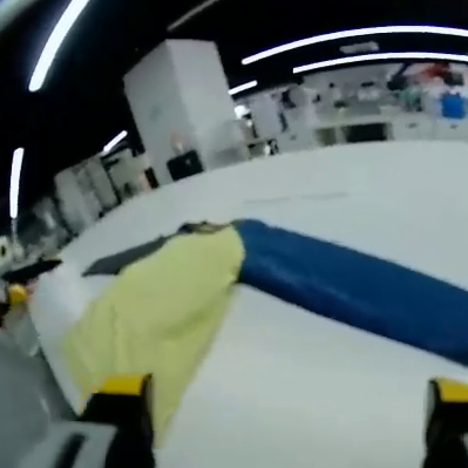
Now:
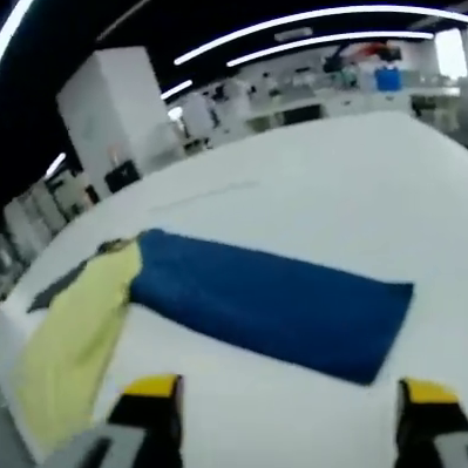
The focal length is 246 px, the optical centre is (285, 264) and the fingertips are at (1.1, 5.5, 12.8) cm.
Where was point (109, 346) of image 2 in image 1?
[214, 322]
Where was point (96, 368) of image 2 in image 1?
[198, 342]
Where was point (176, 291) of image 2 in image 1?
[295, 279]
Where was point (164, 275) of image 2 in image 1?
[276, 263]
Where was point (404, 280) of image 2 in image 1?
out of view
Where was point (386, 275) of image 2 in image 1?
out of view
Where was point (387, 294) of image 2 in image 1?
out of view
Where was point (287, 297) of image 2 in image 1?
[404, 296]
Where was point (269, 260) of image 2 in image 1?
[383, 265]
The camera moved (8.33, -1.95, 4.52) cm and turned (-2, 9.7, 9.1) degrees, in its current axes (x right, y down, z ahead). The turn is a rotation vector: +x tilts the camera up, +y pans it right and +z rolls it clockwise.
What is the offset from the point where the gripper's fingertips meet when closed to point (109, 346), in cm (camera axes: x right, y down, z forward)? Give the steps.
In image 1: (214, 322)
Lens distortion: too large to triangulate
Estimated depth ≈ 21.2 cm
Right of the camera ≈ -19.7 cm
Down from the camera ≈ 9.1 cm
From the fingertips = (right, down, depth) - fingertips = (-19.7, 9.1, 21.2) - (1.1, 5.5, 12.8) = (-20.8, 3.6, 8.4) cm
Between the fingers? no
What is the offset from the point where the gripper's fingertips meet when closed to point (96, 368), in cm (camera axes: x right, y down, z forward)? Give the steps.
In image 1: (198, 342)
Lens distortion: too large to triangulate
Estimated depth ≈ 19.2 cm
Right of the camera ≈ -20.7 cm
Down from the camera ≈ 11.4 cm
From the fingertips = (right, down, depth) - fingertips = (-20.7, 11.4, 19.2) - (1.1, 5.5, 12.8) = (-21.8, 5.9, 6.4) cm
Between the fingers? no
